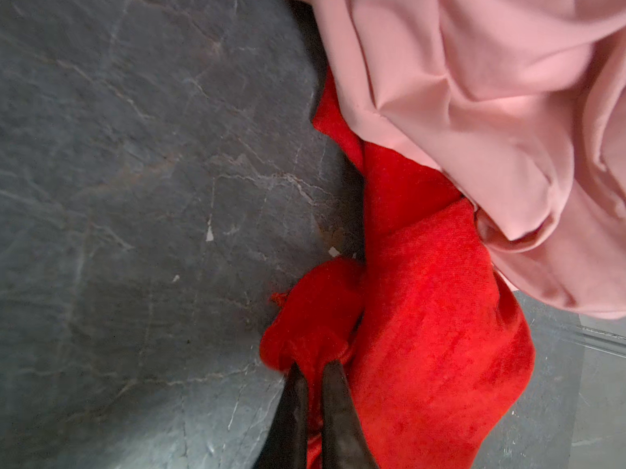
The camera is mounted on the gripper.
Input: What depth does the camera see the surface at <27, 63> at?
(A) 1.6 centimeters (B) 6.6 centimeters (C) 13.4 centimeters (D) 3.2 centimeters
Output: B
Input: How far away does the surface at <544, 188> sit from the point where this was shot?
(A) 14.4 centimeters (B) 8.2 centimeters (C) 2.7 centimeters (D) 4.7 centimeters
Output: B
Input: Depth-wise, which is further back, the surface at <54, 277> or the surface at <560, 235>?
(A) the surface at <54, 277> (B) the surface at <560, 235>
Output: B
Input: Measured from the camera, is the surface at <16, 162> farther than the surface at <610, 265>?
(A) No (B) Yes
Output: A
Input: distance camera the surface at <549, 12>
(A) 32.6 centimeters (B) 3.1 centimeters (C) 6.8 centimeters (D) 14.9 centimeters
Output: C
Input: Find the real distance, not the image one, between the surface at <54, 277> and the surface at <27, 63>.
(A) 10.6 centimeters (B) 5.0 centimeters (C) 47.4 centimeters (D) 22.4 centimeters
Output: B
